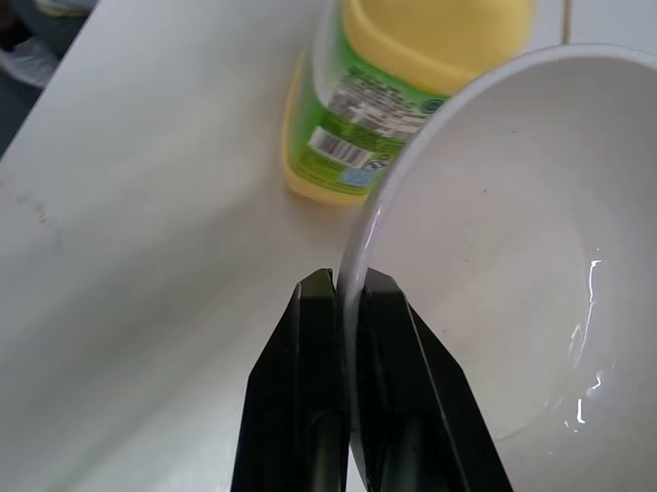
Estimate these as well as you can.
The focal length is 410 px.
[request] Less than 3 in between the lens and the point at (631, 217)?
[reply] No.
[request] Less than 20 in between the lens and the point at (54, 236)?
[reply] Yes.
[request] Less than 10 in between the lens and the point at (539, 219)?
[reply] Yes.
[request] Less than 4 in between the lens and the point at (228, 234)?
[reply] No.
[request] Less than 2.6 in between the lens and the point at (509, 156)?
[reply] No.
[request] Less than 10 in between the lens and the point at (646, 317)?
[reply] Yes.
